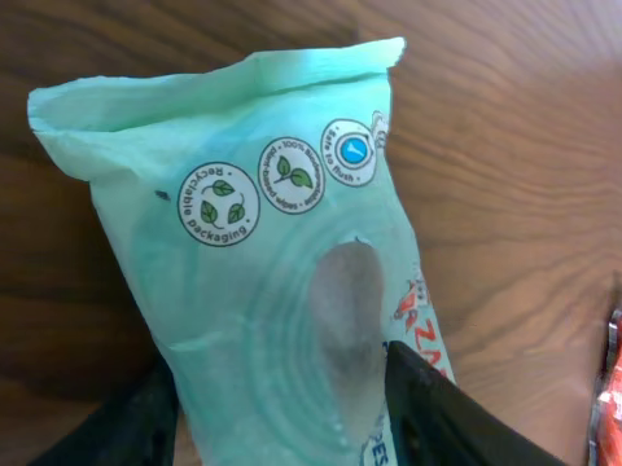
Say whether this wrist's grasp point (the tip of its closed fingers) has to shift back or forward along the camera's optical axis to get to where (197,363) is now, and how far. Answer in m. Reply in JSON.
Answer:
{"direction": "back", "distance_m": 0.020}

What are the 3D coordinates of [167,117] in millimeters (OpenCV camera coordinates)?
(-26, -21, 74)

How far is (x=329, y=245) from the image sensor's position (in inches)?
3.25

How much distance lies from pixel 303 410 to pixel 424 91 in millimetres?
123

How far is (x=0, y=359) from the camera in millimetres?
73

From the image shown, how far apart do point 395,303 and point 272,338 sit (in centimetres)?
3.1

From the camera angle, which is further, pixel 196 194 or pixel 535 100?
pixel 535 100

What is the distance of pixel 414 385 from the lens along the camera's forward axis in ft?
0.249

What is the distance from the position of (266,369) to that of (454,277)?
0.421 feet

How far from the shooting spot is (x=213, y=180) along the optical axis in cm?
7.3

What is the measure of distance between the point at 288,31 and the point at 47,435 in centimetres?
11.1

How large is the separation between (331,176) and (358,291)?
0.024 meters

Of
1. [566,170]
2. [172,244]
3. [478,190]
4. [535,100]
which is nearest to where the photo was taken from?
[172,244]

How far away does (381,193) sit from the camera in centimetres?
9.1

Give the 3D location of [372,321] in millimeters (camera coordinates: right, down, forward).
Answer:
(13, 19, 89)

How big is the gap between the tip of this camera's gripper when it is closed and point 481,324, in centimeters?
14.6

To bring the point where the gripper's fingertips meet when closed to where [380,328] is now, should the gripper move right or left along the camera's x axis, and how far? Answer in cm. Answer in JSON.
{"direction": "right", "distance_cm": 2.4}

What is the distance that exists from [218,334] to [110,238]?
2.6 cm

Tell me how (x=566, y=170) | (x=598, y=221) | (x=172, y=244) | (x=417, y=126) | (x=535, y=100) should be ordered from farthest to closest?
(x=598, y=221) > (x=566, y=170) > (x=535, y=100) > (x=417, y=126) > (x=172, y=244)

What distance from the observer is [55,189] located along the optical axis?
3.02 inches

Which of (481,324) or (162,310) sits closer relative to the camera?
(162,310)

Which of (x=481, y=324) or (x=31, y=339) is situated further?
(x=481, y=324)

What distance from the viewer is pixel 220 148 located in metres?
0.074

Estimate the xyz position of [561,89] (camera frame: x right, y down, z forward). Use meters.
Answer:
(0.141, -0.081, 0.251)

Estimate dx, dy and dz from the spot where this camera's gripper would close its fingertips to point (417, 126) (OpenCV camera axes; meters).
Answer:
(0.048, -0.073, 0.062)

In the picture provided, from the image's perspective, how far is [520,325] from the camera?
0.242 m

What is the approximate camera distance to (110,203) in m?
0.069
